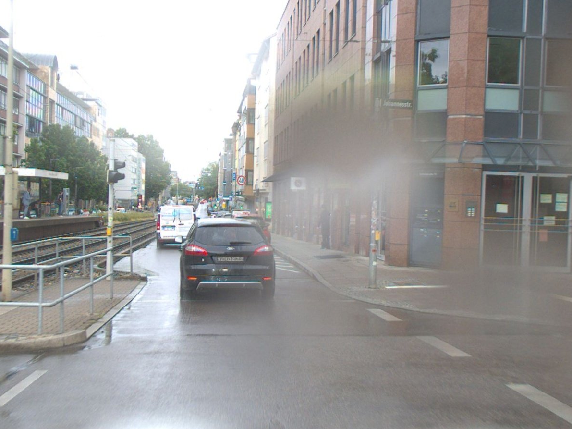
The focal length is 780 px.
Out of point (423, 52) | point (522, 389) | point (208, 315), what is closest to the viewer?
point (522, 389)

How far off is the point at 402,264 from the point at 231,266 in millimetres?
8395

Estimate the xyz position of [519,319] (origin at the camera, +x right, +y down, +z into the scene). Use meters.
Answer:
(3.50, 1.49, 11.71)

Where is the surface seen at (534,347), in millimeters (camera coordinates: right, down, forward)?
(2983, 1519, 9368)

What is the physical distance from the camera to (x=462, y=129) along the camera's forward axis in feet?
65.9

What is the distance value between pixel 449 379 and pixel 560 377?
111 centimetres

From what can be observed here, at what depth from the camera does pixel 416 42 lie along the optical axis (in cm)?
2101

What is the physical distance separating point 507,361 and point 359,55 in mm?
19480

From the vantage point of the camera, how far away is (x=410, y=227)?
831 inches

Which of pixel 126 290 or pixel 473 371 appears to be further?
pixel 126 290

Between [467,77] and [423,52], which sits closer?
[467,77]

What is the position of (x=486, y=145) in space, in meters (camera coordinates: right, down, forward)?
(5.18, -1.69, 20.16)

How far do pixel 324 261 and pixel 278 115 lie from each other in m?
34.5

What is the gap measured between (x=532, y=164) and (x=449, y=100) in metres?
2.70

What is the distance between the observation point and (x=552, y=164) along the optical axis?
19.9 metres

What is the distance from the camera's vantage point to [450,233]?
2031 centimetres

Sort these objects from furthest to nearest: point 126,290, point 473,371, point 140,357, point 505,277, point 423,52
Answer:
point 423,52 > point 505,277 > point 126,290 > point 140,357 > point 473,371

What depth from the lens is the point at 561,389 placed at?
7.16 meters

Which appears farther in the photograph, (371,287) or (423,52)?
(423,52)

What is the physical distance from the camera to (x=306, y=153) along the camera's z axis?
40.2 meters

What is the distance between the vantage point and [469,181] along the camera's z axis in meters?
20.1

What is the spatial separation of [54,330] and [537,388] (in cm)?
613

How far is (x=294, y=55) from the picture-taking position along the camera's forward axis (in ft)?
156
